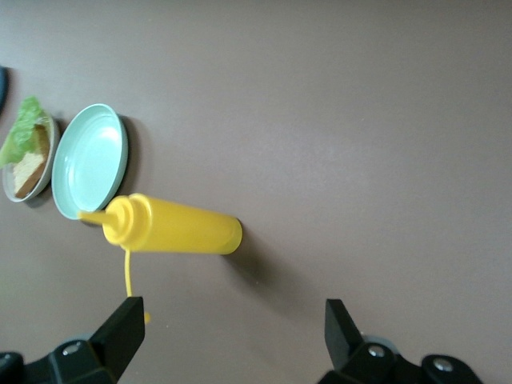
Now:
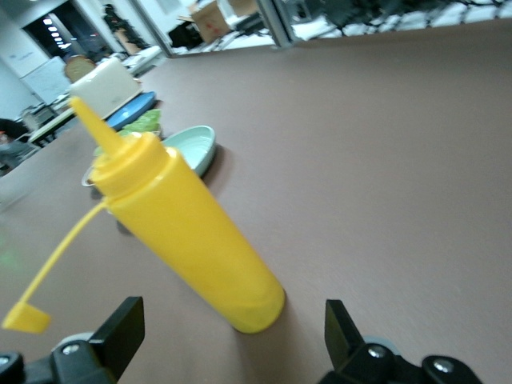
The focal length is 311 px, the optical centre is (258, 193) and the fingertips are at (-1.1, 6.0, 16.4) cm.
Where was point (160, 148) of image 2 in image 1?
[139, 206]
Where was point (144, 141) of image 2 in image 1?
[131, 208]
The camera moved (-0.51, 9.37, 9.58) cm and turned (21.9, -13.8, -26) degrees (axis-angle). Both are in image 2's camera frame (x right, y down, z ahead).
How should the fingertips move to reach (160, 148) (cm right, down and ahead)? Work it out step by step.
Same point in image 1: (139, 206)
Lens distortion: small
Corrected for the turn = (139, 206) rotated by (-21.9, 13.8, 26) degrees = (192, 285)
Disparity in y = 285 - 148 = 137 px
Pixels from centre = 285 - 193 = 92 px
Depth = (focal length × move down - pixels from centre × move ahead) / disparity = (311 × 9.37 - 92 × 9.58) / 137 = (2914.07 - 881.36) / 137 = 2032.71 / 137 = 14.8 cm
Right of the camera = (x - centre x) × depth / focal length = (160 - 258) × 14.8 / 311 = -4.7 cm
Down from the camera = (y - centre y) × depth / focal length = (148 - 193) × 14.8 / 311 = -2.1 cm
From the fingertips = (right, down, depth) - fingertips = (-4.7, -2.1, 14.8) - (-1.1, 6.0, 16.4) = (-3.6, -8.1, -1.6) cm
If I closed now, would that point be between the fingertips? no
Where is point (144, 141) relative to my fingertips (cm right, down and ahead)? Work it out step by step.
Same point in image 1: (131, 208)
Lens distortion: small
Corrected for the turn = (131, 208) rotated by (-21.9, 13.8, 26) degrees = (185, 284)
Disparity in y = 284 - 141 = 143 px
Pixels from centre = 284 - 193 = 91 px
Depth = (focal length × move down - pixels from centre × move ahead) / disparity = (311 × 9.37 - 91 × 9.58) / 143 = (2914.07 - 871.78) / 143 = 2042.29 / 143 = 14.3 cm
Right of the camera = (x - centre x) × depth / focal length = (144 - 258) × 14.3 / 311 = -5.2 cm
Down from the camera = (y - centre y) × depth / focal length = (141 - 193) × 14.3 / 311 = -2.4 cm
From the fingertips = (right, down, depth) - fingertips = (-5.2, -2.4, 14.3) - (-1.1, 6.0, 16.4) = (-4.1, -8.4, -2.1) cm
If I closed now, would that point be between the fingertips? no
